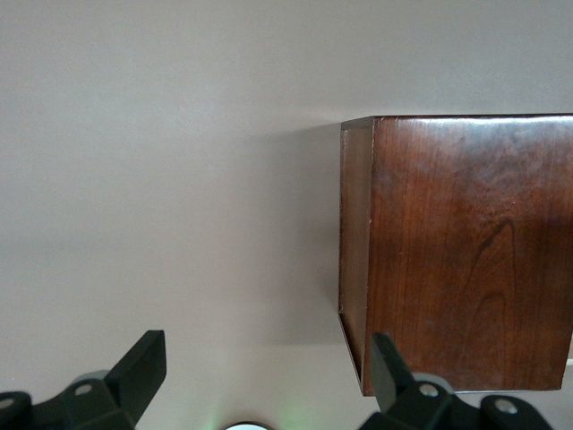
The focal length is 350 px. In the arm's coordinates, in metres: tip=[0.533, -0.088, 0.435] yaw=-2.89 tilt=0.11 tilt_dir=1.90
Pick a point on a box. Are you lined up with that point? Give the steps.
Box: at (466, 251)
Spot straight below the gripper: (281, 203)
Offset right in the picture ~ 0.216 m
Offset up in the picture ~ -0.027 m
Picture right, in the arm's axes = (cos(yaw), sin(yaw)) = (cos(-2.89), sin(-2.89)) = (-0.969, -0.249)
Picture up, in the arm's axes = (-sin(yaw), cos(yaw)) = (0.249, -0.969)
Move = offset right * picture right + offset up * picture up = 0.216 * (-0.969, -0.249) + (-0.027) * (0.249, -0.969) = (-0.216, -0.028) m
New position = tip + move = (0.533, -0.088) + (-0.216, -0.028) = (0.317, -0.116) m
Length of the move = sqrt((-0.216)**2 + (-0.028)**2) = 0.218 m
Lined up (within 0.02 m)? 0.218 >= 0.02, so no
